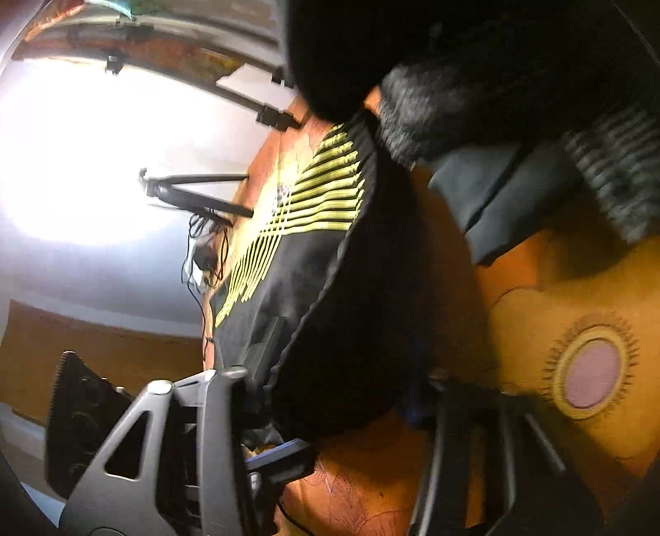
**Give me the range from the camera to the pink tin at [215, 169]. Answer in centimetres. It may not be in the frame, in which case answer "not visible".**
not visible

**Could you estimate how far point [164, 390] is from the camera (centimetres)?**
6.3

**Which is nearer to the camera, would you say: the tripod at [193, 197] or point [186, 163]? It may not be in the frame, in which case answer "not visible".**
tripod at [193, 197]

